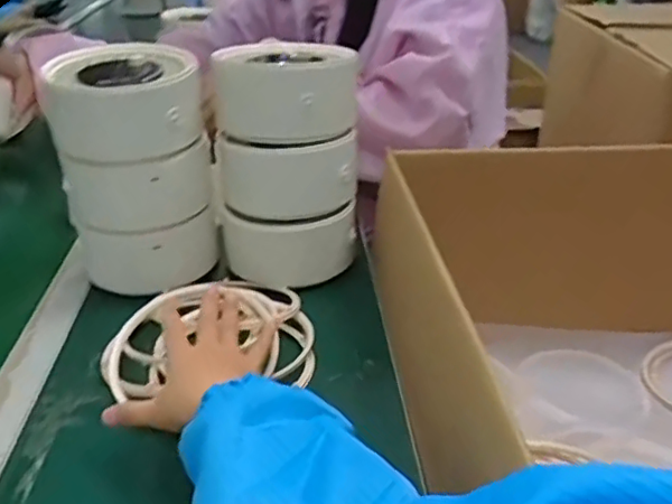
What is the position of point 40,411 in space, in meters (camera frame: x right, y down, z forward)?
(-0.236, 0.127, 0.538)

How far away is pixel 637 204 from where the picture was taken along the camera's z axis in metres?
1.026

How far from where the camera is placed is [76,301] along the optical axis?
674mm

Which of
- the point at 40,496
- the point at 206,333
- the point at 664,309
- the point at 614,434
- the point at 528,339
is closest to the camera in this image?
the point at 40,496

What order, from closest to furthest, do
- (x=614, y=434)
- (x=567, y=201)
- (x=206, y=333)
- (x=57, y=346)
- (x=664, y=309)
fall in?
(x=206, y=333)
(x=57, y=346)
(x=614, y=434)
(x=567, y=201)
(x=664, y=309)

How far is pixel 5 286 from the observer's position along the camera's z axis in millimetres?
950

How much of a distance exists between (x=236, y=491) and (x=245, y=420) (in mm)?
44

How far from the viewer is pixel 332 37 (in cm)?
97.0

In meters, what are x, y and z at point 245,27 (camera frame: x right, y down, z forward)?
(-0.142, -0.354, 1.061)

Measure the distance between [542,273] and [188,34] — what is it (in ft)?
2.613

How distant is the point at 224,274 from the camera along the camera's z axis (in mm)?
734

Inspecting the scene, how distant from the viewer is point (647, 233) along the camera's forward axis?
1.088 metres

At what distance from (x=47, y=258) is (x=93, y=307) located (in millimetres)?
335

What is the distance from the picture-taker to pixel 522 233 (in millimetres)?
1247

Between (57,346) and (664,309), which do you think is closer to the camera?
(57,346)

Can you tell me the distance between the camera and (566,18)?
1.159m

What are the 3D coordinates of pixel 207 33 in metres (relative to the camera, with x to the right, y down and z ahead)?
(-0.208, -0.355, 1.092)

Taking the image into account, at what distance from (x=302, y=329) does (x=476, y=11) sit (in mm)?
477

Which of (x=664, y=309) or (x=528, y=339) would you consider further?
(x=664, y=309)

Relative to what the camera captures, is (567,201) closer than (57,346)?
No

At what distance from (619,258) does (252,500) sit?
3.331ft

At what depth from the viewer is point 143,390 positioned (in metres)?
0.547

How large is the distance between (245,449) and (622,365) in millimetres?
598
